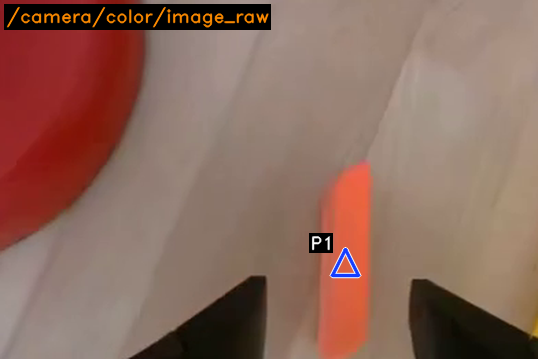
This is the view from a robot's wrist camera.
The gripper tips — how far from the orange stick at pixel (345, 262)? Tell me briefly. 31 mm, roughly.
